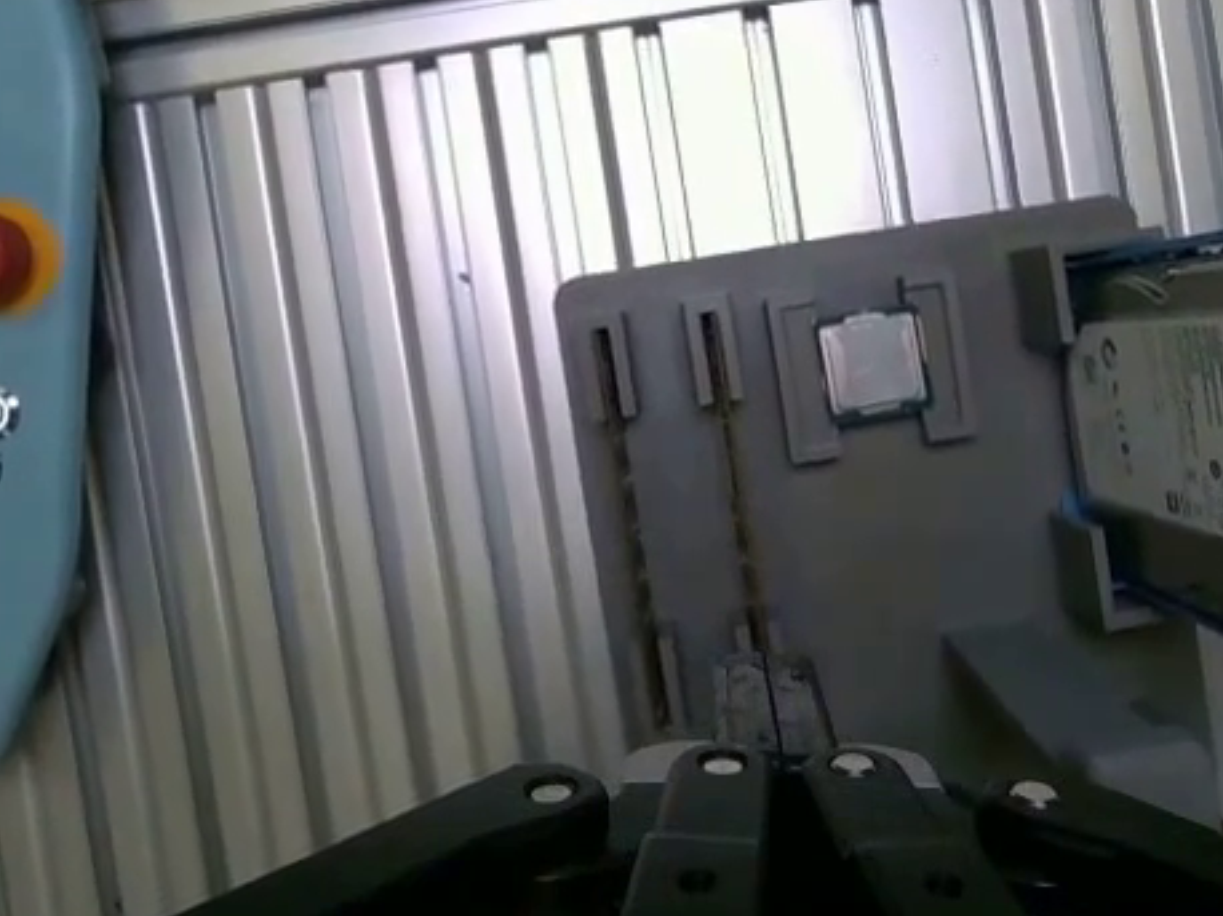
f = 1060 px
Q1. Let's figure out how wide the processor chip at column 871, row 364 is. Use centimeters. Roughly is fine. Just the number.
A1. 3

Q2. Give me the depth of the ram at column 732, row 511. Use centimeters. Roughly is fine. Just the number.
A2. 36

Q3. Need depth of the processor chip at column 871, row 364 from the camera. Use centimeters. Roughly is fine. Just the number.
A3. 36

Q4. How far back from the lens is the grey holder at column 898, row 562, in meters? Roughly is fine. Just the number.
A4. 0.37

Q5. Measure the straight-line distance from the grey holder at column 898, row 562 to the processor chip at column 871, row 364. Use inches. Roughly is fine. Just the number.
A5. 3

